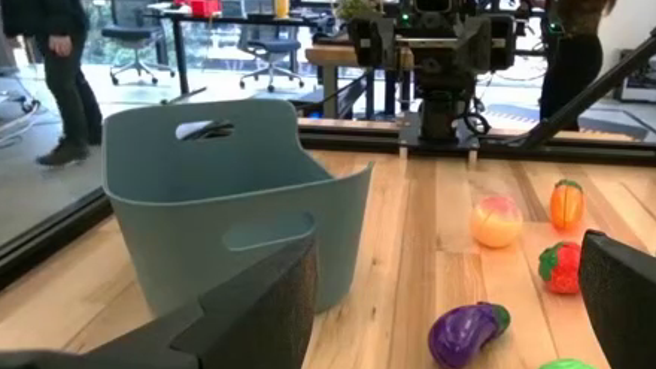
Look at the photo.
The magenta toy vegetable at (471, 324) width in cm? A rough figure will do. Don't use digits.
Answer: three centimetres
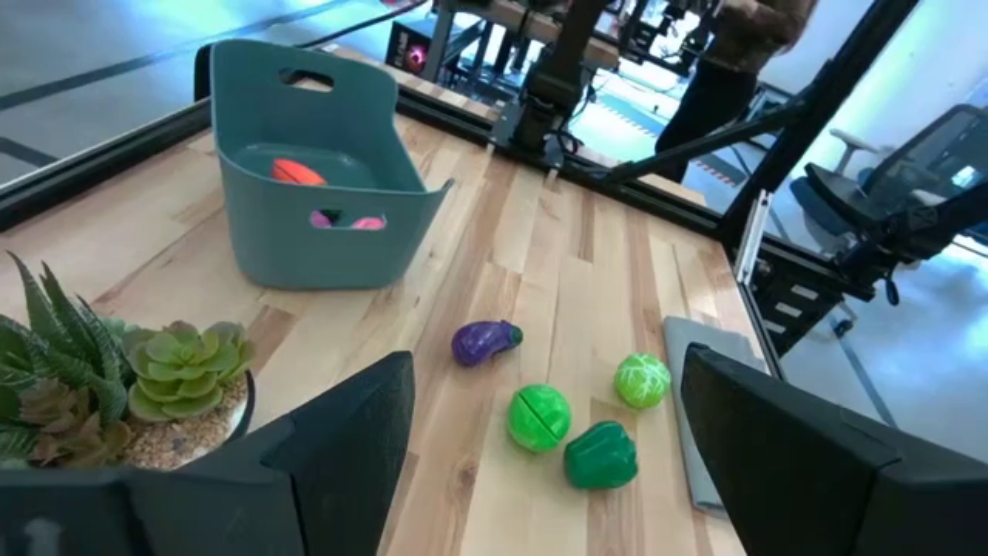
The round lime-green toy at (541, 408) width in cm? A rough figure will do. Don't use digits.
Answer: five centimetres
